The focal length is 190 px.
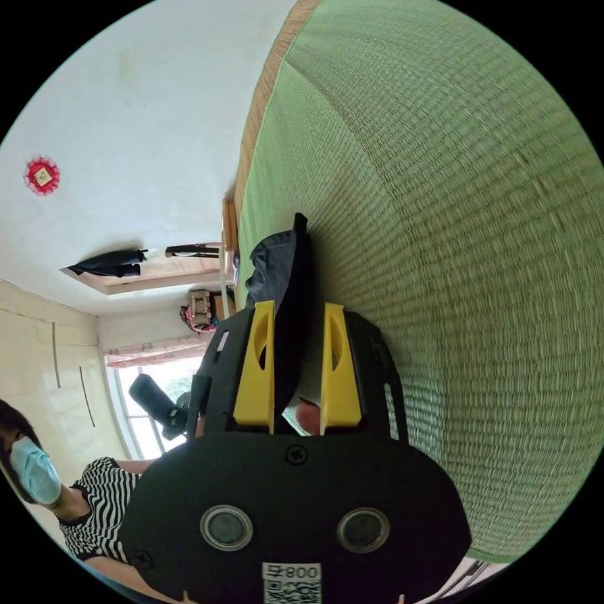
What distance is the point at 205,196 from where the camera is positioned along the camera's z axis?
1.06 metres

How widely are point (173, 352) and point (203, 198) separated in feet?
10.94

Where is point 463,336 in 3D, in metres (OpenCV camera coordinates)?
(0.090, 0.018, 0.083)

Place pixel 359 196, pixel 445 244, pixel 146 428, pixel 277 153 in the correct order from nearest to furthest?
1. pixel 445 244
2. pixel 359 196
3. pixel 277 153
4. pixel 146 428

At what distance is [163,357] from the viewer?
10.252 feet

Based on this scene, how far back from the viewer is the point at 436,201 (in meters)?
0.09

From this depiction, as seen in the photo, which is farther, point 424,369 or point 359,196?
point 359,196

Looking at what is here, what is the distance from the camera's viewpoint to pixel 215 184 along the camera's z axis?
0.98 meters

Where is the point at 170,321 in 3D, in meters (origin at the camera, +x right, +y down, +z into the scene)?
(-2.603, 0.363, 3.255)

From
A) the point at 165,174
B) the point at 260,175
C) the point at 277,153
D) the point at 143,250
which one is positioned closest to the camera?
the point at 277,153

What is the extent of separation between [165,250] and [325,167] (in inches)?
76.23

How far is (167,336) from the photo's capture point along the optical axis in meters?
3.20

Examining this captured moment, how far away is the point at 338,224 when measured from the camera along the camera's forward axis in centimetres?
18.8

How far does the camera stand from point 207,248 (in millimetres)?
1692

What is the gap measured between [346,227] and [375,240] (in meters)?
0.04

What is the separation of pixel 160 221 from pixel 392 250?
5.293ft

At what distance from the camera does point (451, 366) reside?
0.09m

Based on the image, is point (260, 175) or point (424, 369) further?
point (260, 175)

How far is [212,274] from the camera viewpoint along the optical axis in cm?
266.8

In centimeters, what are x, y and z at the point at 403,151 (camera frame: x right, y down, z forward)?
(7.2, -10.8, 10.1)

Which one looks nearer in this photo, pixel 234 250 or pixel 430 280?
pixel 430 280

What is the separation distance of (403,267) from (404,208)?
0.136ft

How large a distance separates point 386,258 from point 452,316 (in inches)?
2.55
